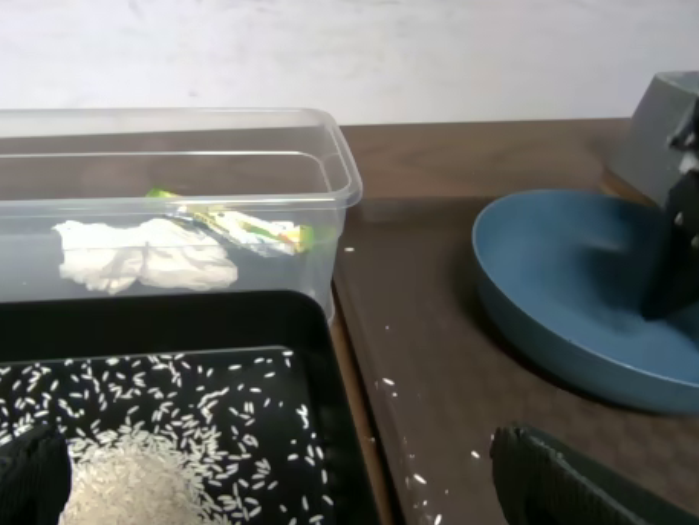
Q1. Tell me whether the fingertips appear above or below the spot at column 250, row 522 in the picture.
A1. above

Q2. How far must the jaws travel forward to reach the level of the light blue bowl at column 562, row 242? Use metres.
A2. 0.302

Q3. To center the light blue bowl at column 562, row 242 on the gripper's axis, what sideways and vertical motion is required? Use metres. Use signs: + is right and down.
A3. (+0.230, +0.081)

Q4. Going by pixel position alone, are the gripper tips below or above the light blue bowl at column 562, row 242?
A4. below

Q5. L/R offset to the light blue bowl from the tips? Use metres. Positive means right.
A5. +0.230

